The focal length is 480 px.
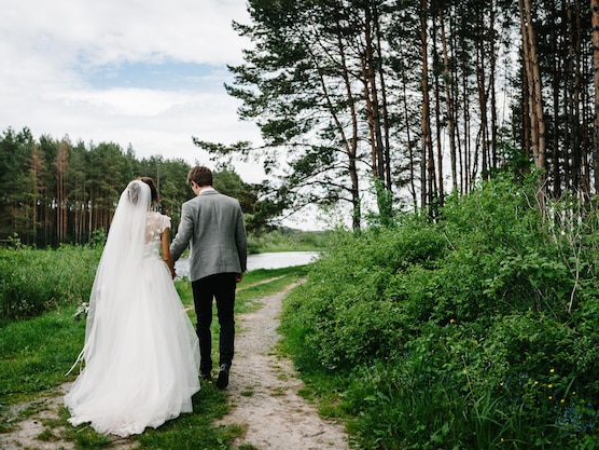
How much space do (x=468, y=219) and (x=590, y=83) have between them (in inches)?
723

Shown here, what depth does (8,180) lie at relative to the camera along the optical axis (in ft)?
165

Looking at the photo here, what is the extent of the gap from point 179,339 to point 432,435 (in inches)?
97.2

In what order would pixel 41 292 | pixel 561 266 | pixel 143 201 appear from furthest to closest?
pixel 41 292 → pixel 143 201 → pixel 561 266

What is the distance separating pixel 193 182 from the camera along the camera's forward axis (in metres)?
5.16

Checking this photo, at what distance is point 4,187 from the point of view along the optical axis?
49788 mm

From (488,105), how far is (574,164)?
8.32 m

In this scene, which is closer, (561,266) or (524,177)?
(561,266)

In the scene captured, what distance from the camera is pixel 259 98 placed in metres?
19.3

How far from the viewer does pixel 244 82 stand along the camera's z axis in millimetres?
20350

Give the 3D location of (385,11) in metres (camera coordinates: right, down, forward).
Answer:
(2.95, -7.33, 16.41)

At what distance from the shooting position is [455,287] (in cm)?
468

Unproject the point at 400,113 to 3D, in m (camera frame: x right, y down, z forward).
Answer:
(4.58, -5.04, 21.68)

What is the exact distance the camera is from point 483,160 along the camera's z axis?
22.8 metres

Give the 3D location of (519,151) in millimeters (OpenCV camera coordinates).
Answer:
(3136, -1042, 6740)

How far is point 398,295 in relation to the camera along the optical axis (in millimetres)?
5762

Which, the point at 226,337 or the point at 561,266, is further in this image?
the point at 226,337

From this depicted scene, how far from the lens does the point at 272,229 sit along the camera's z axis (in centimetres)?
2258

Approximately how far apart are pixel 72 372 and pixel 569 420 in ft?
16.8

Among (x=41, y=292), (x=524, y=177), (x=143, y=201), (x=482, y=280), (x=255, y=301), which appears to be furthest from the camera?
(x=255, y=301)

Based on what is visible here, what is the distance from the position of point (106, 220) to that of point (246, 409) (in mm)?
61555

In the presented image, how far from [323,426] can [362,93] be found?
17.0 m

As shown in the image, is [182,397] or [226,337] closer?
[182,397]
